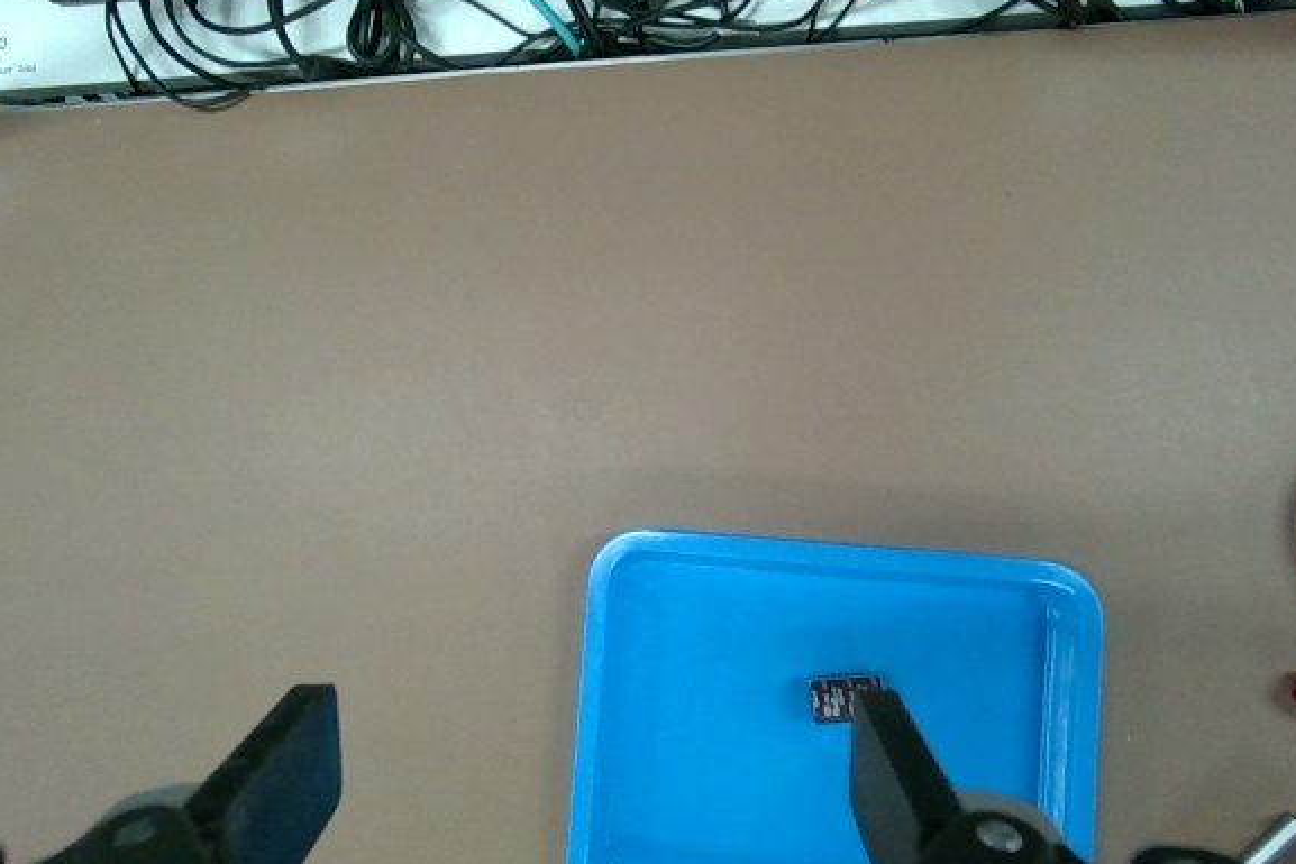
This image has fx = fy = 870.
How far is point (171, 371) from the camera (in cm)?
65.5
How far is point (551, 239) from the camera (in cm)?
63.6
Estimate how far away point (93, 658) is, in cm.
64.2
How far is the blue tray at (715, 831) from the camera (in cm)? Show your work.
Actual span ≈ 33.5 cm
Opposite edges: (577, 728), (1097, 764)
Span in pixels = √((1097 − 577)² + (764 − 728)²) = 521 px
Distance from the camera = focal length × actual span ÷ span in pixels = 870 × 33.5 ÷ 521 = 55.9 cm
